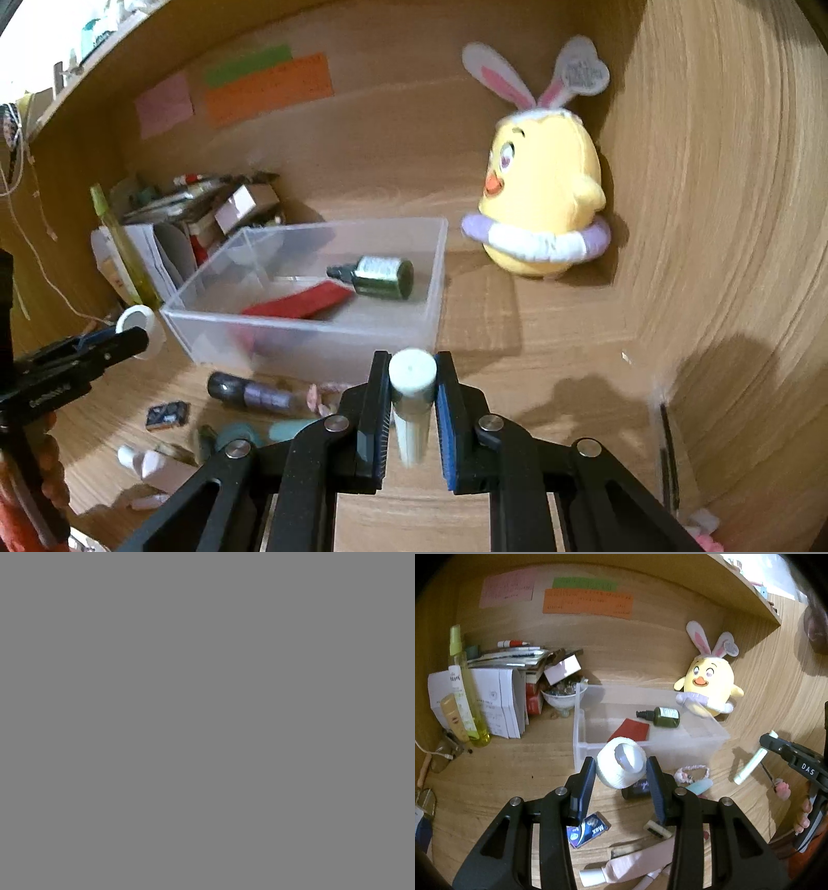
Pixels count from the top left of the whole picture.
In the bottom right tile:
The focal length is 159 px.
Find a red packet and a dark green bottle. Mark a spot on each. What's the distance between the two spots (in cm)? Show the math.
Red packet: at (632, 730), depth ≈ 30.7 cm
Dark green bottle: at (660, 716), depth ≈ 32.3 cm
Gap in the image plane ≈ 6.6 cm
Depth gap = 32.3 - 30.7 = 1.6 cm
Straight-line distance = √(gap in the image plane² + depth gap²) = √(6.6² + 1.6²) = 6.8 cm
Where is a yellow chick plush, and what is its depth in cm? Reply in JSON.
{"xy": [709, 688], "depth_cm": 35.4}
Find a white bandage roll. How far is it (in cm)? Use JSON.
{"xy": [621, 766], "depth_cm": 11.3}
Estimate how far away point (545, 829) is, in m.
0.048
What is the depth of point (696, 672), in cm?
38.7
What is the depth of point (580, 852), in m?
0.131
